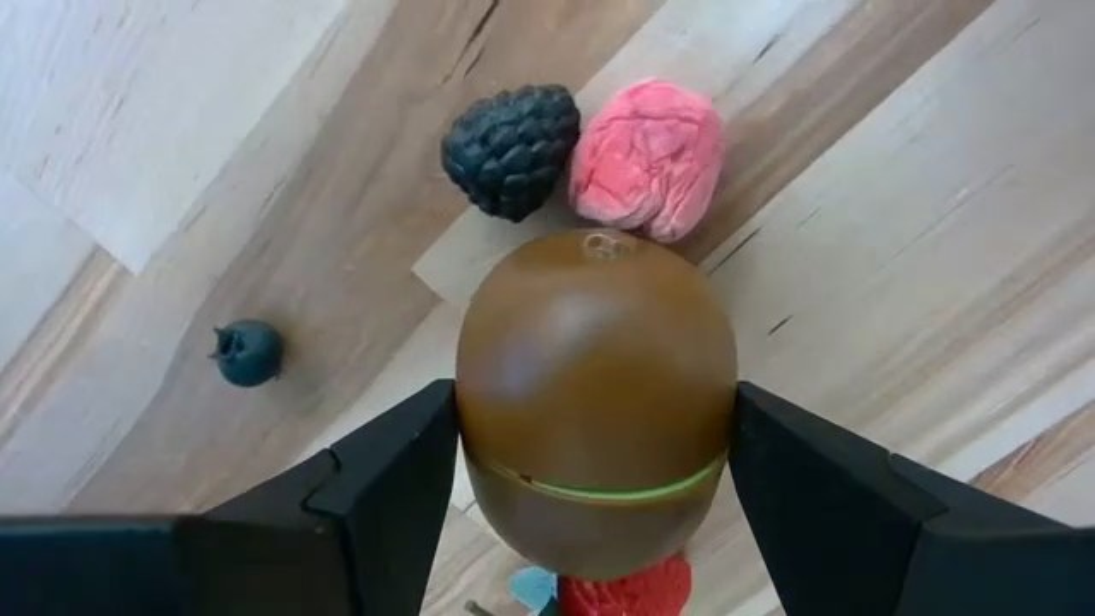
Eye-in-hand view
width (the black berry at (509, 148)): 1.1 inches.
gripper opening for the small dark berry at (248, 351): 0.6 inches.
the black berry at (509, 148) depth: 4.0 inches.
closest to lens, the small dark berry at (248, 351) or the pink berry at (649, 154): The pink berry.
